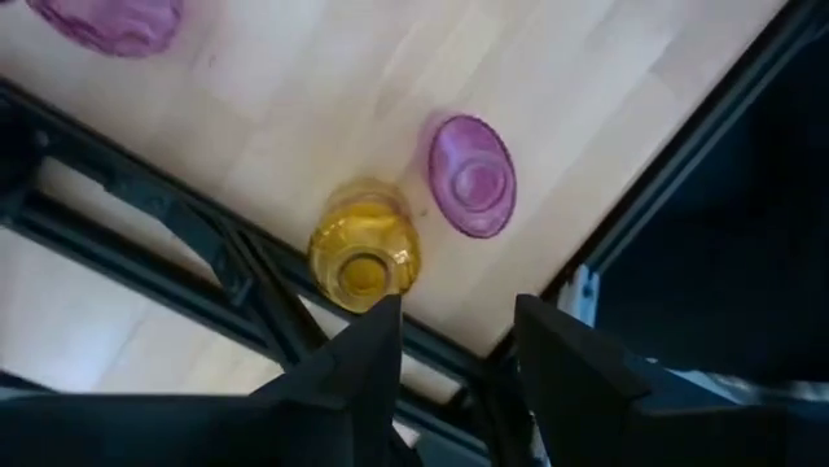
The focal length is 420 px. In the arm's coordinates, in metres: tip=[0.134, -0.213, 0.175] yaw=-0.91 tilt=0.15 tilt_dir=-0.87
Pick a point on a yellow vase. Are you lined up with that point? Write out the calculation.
Yellow vase: pixel (364, 244)
Spot straight below the gripper: (392, 172)
Error right in the picture ~ -0.022 m
Error up in the picture ~ -0.018 m
Picture right, in the arm's axes = (cos(yaw), sin(yaw)) = (cos(-0.91), sin(-0.91)) = (0.614, -0.790)
Picture up, in the arm's axes = (-sin(yaw), cos(yaw)) = (0.790, 0.614)
Move = error right * picture right + error up * picture up = -0.022 * (0.614, -0.790) + (-0.018) * (0.790, 0.614) = (-0.028, 0.006) m
New position = tip + move = (0.134, -0.213) + (-0.028, 0.006) = (0.106, -0.207) m
Distance to move = sqrt((-0.028)**2 + 0.006**2) = 0.029 m
Lined up (within 0.02 m)? 0.029 >= 0.02, so no
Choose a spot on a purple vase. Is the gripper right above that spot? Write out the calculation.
Purple vase: pixel (110, 20)
Spot straight below the gripper: (392, 172)
Error right in the picture ~ -0.141 m
Error up in the picture ~ 0.087 m
Picture right, in the arm's axes = (cos(yaw), sin(yaw)) = (cos(-0.91), sin(-0.91)) = (0.614, -0.790)
Picture up, in the arm's axes = (-sin(yaw), cos(yaw)) = (0.790, 0.614)
Move = error right * picture right + error up * picture up = -0.141 * (0.614, -0.790) + 0.087 * (0.790, 0.614) = (-0.018, 0.165) m
New position = tip + move = (0.134, -0.213) + (-0.018, 0.165) = (0.116, -0.048) m
Distance to move = sqrt((-0.018)**2 + 0.165**2) = 0.166 m
Lined up (within 0.02 m)? 0.166 >= 0.02, so no
